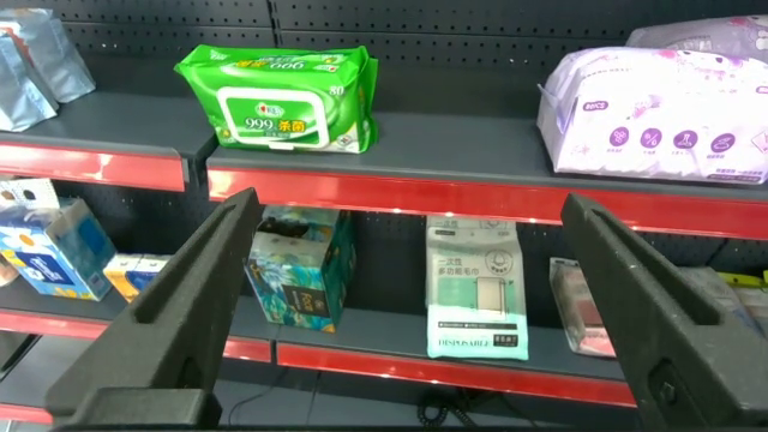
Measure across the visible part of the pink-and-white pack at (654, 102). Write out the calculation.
Physical size ≈ 12.3 cm
Opposite edges: (650, 177), (658, 49)
Size in pixels = √((658 - 650)² + (177 - 49)²) = 128 px
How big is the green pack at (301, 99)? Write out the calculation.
Physical size ≈ 18.3 cm
Opposite edges: (198, 98), (372, 100)
Size in pixels = √((372 - 198)² + (100 - 98)²) = 174 px
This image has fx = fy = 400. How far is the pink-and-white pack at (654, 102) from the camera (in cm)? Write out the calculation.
Depth = focal length · physical size / size in pixels = 400 · 12.3 / 128 = 38.4 cm
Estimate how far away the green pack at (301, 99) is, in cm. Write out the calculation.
Depth = focal length · physical size / size in pixels = 400 · 18.3 / 174 = 42.1 cm
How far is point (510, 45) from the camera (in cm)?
59.5
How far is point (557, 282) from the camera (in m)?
0.773
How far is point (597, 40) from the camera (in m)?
0.575
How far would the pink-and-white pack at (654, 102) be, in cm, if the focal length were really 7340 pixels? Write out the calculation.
Depth = focal length · physical size / size in pixels = 7340 · 12.3 / 128 = 705.3 cm
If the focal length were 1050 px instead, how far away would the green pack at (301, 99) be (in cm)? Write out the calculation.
Depth = focal length · physical size / size in pixels = 1050 · 18.3 / 174 = 110.4 cm
